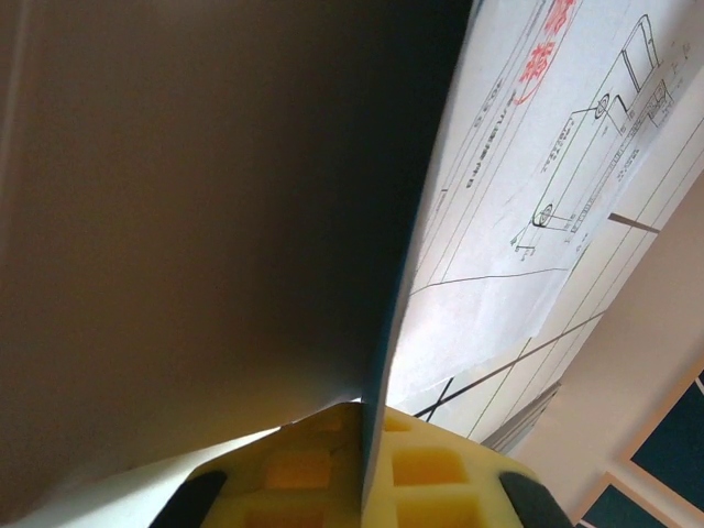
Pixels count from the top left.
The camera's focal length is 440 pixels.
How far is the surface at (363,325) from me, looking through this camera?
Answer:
About 101 mm from the camera.
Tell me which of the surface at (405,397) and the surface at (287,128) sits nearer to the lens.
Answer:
The surface at (287,128).
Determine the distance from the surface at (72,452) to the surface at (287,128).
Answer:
That's roughly 58 mm.
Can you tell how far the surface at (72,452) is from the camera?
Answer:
65 mm from the camera.
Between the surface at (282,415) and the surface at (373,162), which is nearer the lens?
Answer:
The surface at (373,162), by the look of it.
